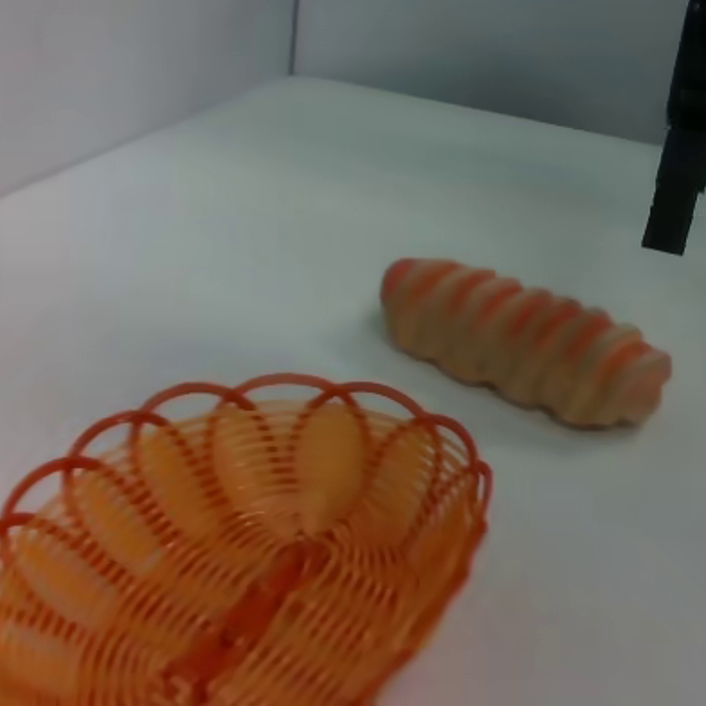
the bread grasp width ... 5.2 centimetres
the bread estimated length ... 13.4 centimetres
